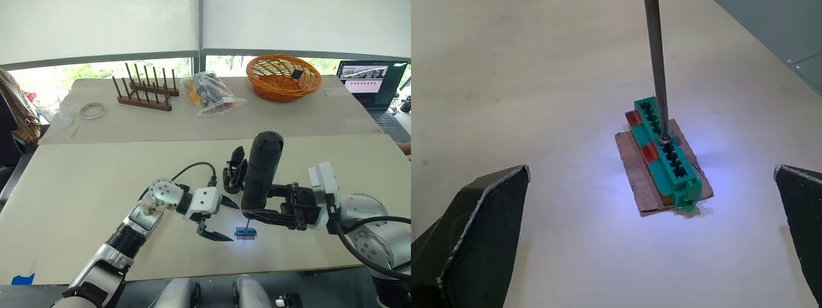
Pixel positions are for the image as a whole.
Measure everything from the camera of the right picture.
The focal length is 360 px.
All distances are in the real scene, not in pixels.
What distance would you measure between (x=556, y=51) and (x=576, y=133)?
65 millimetres

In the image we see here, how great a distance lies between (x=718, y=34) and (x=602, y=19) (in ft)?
0.227

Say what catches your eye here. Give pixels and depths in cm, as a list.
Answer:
- small green block (668, 158): 13.1 cm

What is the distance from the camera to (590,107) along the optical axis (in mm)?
170

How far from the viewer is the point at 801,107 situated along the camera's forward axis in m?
0.155

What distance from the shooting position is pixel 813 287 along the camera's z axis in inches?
3.25

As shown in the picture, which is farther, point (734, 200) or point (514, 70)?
point (514, 70)

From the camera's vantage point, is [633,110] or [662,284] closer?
[662,284]

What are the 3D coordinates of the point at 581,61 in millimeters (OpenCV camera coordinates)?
(-18, -49, 193)

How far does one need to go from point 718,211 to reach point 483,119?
114 millimetres

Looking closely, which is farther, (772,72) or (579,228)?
(772,72)

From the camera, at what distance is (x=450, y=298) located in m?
0.061

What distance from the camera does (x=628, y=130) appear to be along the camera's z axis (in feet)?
0.517

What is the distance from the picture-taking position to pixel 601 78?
18.2cm

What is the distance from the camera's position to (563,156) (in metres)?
0.153

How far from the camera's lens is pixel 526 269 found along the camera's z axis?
12.3 cm

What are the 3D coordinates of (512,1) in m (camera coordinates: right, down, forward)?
(-0.069, -0.102, 0.243)

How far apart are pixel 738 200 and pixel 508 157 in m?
0.095
